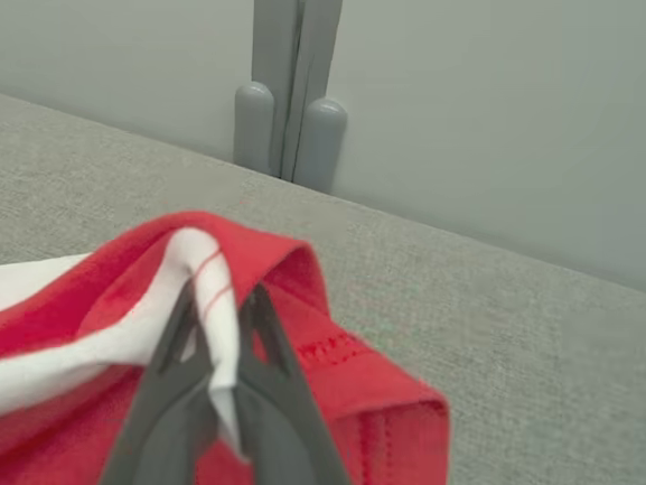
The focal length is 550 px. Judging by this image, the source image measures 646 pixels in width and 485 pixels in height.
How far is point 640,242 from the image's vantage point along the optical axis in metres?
0.55

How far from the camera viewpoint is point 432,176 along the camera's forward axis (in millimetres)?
559

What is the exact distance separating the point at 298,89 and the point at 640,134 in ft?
0.90

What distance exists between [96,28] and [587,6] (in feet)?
1.39

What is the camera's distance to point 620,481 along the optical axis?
8.09 inches

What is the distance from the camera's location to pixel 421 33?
0.47m

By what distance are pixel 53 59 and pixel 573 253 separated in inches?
22.26

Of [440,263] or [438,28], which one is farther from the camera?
[438,28]

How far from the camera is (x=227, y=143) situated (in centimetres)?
59.2

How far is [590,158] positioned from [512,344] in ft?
1.04

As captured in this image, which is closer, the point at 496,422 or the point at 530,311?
the point at 496,422

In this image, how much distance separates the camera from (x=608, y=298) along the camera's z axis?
273 millimetres

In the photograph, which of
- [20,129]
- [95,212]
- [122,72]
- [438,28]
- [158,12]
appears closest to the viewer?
[95,212]

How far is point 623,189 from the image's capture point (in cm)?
51.7

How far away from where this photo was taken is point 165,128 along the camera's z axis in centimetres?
59.5

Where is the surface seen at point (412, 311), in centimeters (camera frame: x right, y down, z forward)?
(3.6, 2.9, 24.2)

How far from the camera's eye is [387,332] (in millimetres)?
229

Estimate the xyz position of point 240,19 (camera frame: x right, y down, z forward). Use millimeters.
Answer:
(-73, -200, 495)

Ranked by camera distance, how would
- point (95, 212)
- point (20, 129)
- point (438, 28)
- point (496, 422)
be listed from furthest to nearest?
point (438, 28) > point (20, 129) > point (95, 212) > point (496, 422)

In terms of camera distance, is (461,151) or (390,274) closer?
(390,274)

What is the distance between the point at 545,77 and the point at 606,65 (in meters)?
0.04

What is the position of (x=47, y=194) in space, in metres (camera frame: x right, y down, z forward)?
(-0.133, -0.024, 0.251)

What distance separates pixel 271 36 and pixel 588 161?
28.5 centimetres
